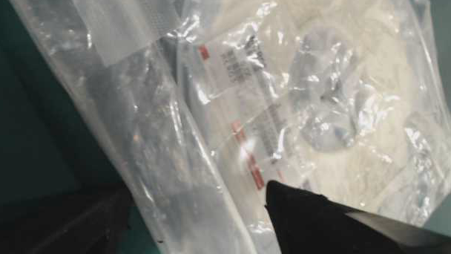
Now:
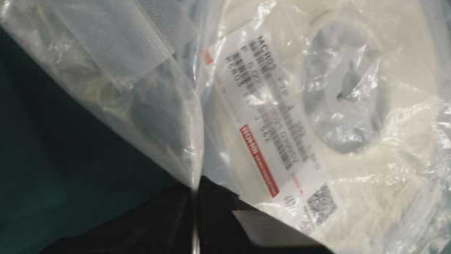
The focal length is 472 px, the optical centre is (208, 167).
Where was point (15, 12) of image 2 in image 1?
out of view
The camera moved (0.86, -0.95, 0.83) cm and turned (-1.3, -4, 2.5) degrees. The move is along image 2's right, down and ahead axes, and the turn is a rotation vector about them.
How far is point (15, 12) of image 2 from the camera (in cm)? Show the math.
In image 1: out of view, so can't triangulate
Estimated depth: about 14.8 cm
